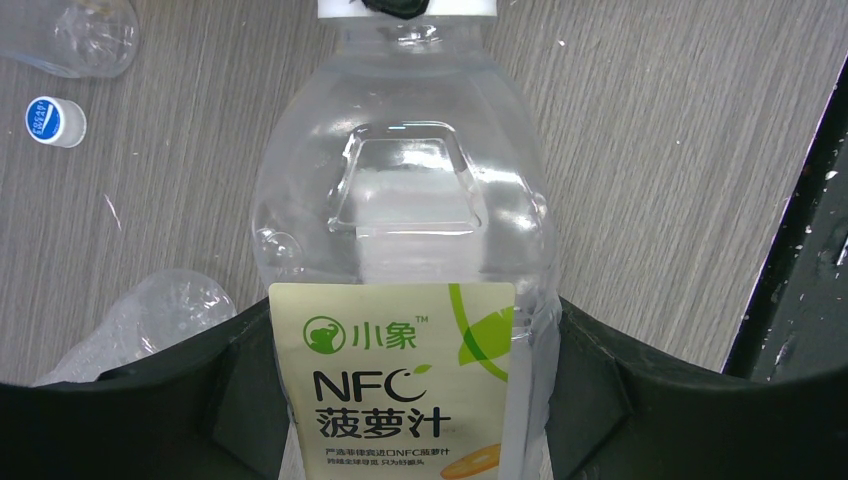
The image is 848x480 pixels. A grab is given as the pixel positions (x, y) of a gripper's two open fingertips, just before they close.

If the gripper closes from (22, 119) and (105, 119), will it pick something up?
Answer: Yes

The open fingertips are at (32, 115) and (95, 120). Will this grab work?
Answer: Yes

